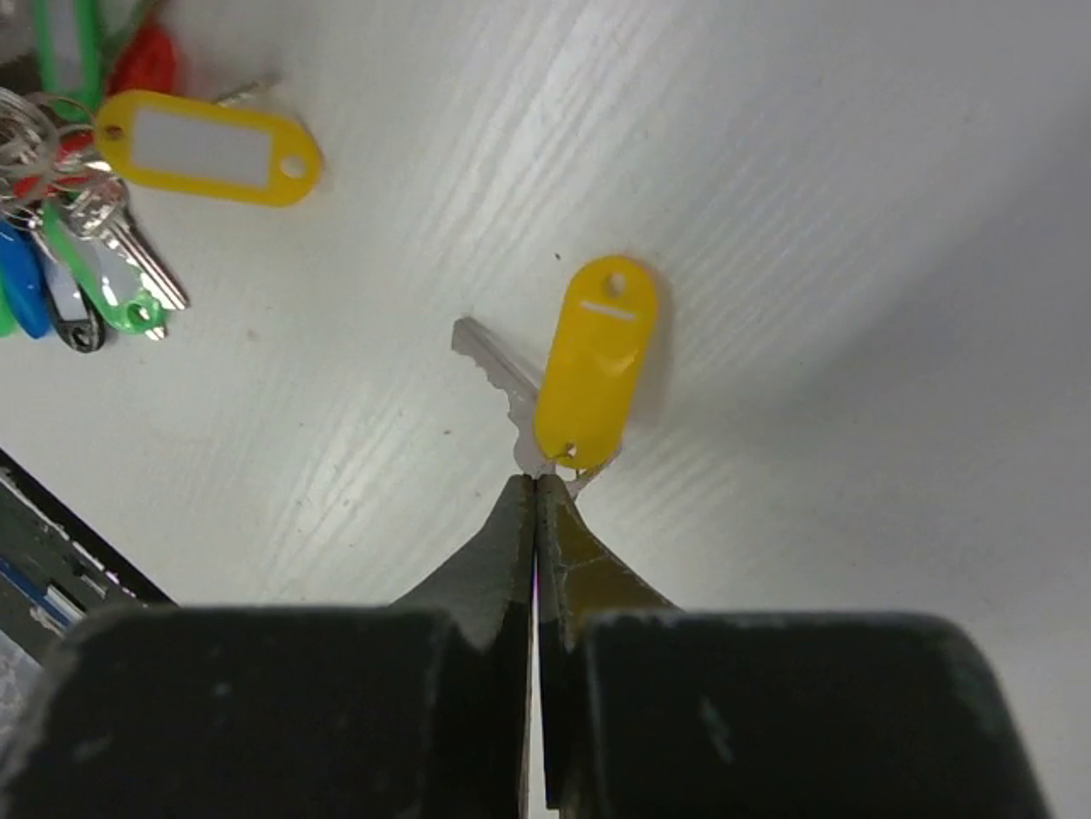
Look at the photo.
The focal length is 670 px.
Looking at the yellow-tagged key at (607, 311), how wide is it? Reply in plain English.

The yellow-tagged key at (607, 311) has a width of 2.1 cm.

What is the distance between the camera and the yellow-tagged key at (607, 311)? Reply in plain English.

Measured from the camera, the yellow-tagged key at (607, 311) is 14.8 cm away.

